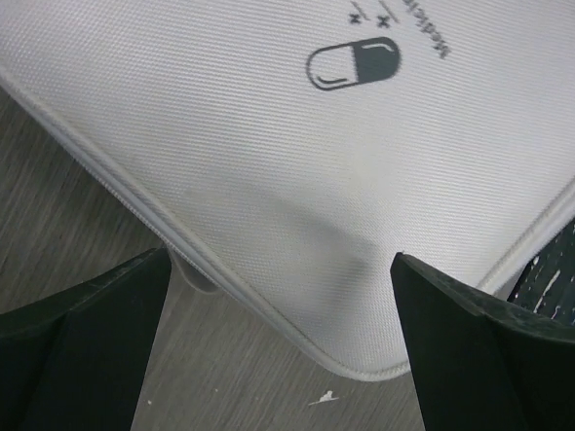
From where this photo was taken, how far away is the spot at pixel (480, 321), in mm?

That's 83 millimeters.

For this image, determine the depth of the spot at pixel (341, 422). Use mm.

I'd estimate 292 millimeters.

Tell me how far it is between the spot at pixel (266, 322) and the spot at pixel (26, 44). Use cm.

Best guess: 13.9 centimeters.

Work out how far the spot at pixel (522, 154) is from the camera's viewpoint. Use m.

Approximately 0.180 meters.

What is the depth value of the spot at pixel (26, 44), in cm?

The camera is 13.1 centimeters from the spot at pixel (26, 44).

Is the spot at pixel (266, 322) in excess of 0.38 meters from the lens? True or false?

False.

